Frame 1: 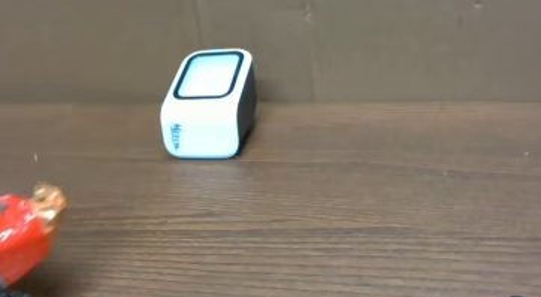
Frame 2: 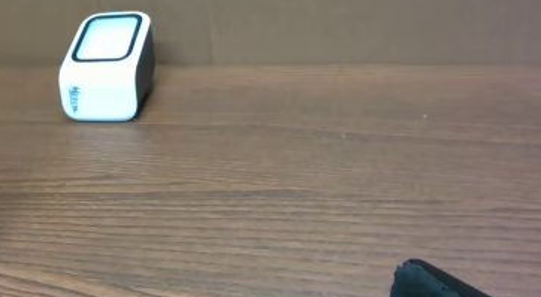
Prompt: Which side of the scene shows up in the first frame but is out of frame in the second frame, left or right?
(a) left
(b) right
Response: (a) left

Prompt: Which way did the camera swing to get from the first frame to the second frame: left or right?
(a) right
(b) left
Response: (a) right

